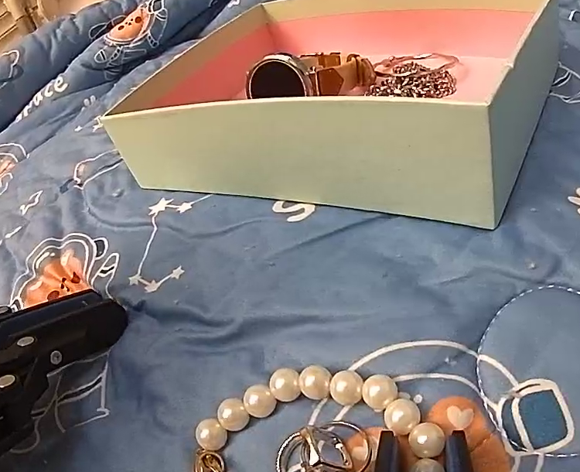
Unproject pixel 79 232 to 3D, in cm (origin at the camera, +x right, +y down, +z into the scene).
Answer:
(-12.1, -0.7, 25.2)

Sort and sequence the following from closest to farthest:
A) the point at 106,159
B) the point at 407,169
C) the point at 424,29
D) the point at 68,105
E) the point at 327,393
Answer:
the point at 327,393, the point at 407,169, the point at 424,29, the point at 106,159, the point at 68,105

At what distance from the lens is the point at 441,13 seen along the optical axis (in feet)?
0.819

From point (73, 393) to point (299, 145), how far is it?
12.7 cm

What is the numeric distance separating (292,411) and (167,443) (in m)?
0.043

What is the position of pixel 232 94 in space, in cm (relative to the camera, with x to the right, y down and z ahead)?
(-4.2, -9.6, 31.3)

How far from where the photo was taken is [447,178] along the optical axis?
0.483 feet

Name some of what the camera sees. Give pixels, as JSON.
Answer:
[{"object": "pearl bracelet", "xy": [312, 384]}, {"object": "silver ring", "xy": [316, 454]}, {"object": "silver chain", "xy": [417, 83]}]

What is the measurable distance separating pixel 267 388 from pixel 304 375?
12mm

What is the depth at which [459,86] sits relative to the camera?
23.4 centimetres

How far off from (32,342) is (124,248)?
7.9 centimetres

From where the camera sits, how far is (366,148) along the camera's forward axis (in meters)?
0.158

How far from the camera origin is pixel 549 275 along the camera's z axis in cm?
13.3

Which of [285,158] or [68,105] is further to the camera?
[68,105]

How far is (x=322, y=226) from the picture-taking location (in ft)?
0.594

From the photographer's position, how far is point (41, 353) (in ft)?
0.494

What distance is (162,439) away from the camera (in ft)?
0.453

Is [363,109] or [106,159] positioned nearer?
[363,109]
